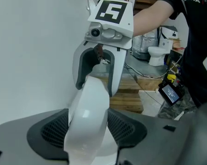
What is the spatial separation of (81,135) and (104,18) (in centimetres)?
18.3

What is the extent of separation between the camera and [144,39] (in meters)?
1.693

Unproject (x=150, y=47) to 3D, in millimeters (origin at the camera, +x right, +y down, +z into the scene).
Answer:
(1307, -901, 1611)

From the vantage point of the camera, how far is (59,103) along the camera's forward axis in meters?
0.635

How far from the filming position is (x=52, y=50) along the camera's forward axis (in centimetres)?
47.1

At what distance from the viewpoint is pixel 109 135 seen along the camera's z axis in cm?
48.0

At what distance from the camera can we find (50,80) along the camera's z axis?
1.653 ft

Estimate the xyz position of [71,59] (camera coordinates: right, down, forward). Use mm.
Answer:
(-416, -306, 814)

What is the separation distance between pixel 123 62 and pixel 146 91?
163.9cm

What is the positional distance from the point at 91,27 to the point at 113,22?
38mm

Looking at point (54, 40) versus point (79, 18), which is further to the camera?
point (79, 18)

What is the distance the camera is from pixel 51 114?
6.3cm

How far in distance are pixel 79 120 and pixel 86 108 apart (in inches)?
0.74

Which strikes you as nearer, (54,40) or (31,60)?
(31,60)

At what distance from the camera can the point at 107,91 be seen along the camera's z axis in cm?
12.4

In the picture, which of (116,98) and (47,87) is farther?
(116,98)

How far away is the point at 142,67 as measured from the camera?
165.7 cm

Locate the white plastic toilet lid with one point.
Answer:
(89, 95)
